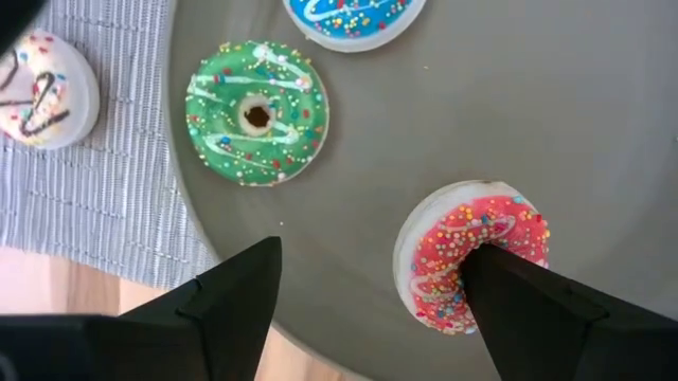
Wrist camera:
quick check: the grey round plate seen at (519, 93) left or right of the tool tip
right
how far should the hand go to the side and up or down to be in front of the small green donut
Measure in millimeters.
left 39, up 42
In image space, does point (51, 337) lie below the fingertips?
yes
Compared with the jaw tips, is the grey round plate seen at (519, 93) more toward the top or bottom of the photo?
top
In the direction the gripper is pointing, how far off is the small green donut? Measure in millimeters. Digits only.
23
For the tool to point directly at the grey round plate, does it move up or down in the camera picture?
up
